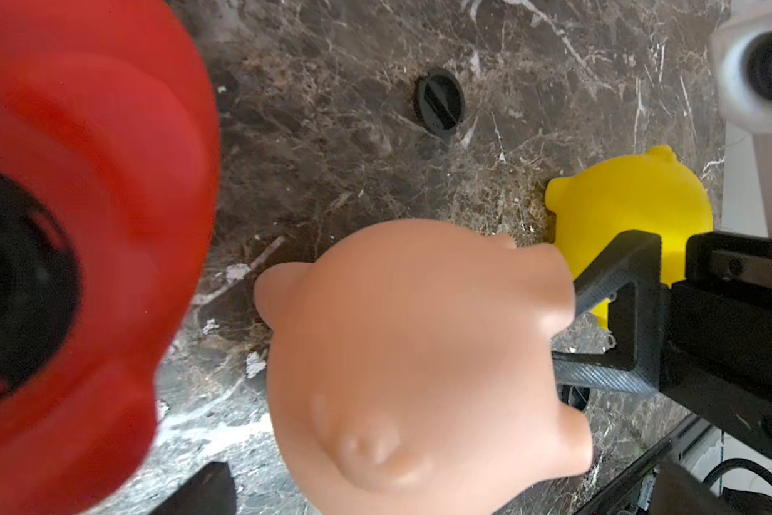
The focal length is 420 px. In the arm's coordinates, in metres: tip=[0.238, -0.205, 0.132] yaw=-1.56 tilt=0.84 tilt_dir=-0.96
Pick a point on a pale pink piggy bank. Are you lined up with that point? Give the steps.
Pale pink piggy bank: pixel (420, 416)
Going straight down, the gripper lands at: (253, 363)
Offset right in the picture ≈ 0.012 m
Offset up in the picture ≈ 0.006 m (measured in the arm's xy plane; from this camera angle, the point appears below the landing spot)
Picture right, in the arm's axes = (cos(yaw), sin(yaw)) = (cos(-1.56), sin(-1.56)) = (0.011, -1.000)
Picture up, in the arm's axes = (-sin(yaw), cos(yaw)) = (1.000, 0.011)
Move = offset right * picture right + offset up * picture up = 0.012 * (0.011, -1.000) + 0.006 * (1.000, 0.011) = (0.006, -0.012) m
Target = tip + move = (0.238, -0.205) + (0.006, -0.012) = (0.244, -0.217) m
Length of the move = sqrt(0.006^2 + (-0.012)^2) = 0.013 m
Lined up (within 0.02 m)? 0.013 < 0.02, so yes
